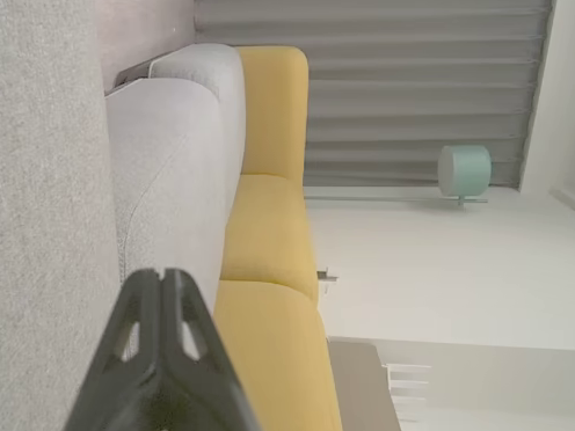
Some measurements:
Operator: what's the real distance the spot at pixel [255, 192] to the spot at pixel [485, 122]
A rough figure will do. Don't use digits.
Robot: one hundred seventy-nine centimetres
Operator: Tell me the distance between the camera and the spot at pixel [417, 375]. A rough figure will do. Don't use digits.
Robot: two hundred eleven centimetres
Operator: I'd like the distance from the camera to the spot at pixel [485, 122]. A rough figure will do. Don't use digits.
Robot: three hundred seventy-four centimetres
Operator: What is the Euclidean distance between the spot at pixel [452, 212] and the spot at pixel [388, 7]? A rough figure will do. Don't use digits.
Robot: one hundred twenty-two centimetres
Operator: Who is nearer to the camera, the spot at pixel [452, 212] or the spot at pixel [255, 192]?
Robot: the spot at pixel [255, 192]
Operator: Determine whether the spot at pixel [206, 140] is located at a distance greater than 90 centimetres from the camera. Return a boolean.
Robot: true
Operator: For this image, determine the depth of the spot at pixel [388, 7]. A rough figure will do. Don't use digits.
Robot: three hundred forty-seven centimetres
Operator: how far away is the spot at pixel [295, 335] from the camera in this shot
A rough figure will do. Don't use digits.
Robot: one hundred fifty-three centimetres
